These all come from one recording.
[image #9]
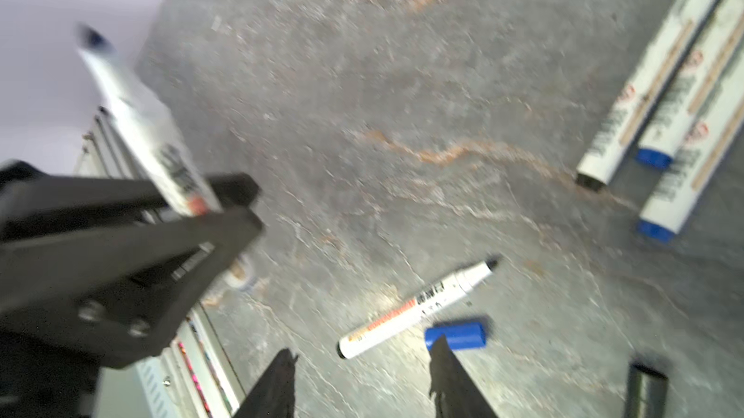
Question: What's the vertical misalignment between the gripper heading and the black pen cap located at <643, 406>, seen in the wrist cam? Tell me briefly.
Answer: Move 6 cm down.

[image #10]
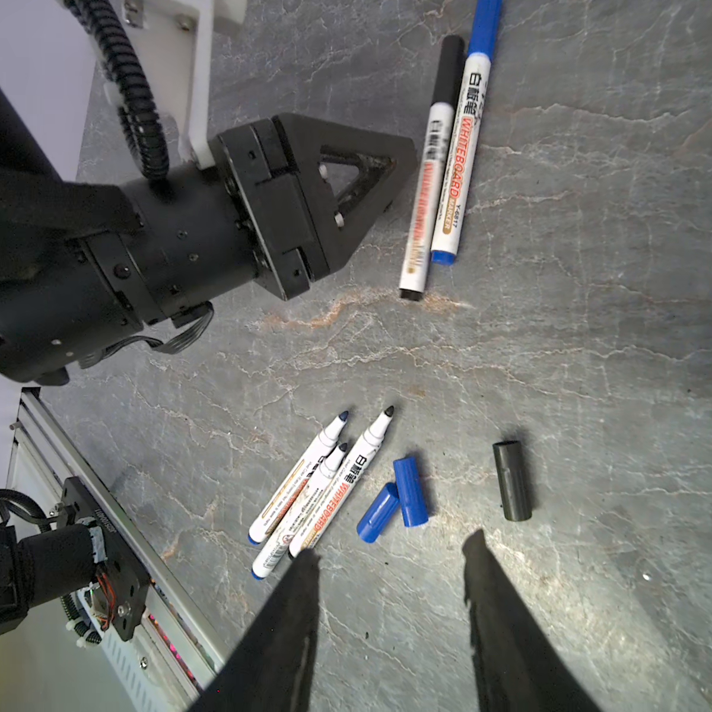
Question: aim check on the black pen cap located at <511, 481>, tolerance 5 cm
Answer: No.

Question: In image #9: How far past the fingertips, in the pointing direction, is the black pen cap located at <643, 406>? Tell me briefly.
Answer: 2 cm or so.

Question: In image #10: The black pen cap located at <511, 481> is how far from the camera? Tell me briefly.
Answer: Its depth is about 19 cm.

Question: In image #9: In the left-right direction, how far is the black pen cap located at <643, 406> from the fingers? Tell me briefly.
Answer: Approximately 13 cm to the right.

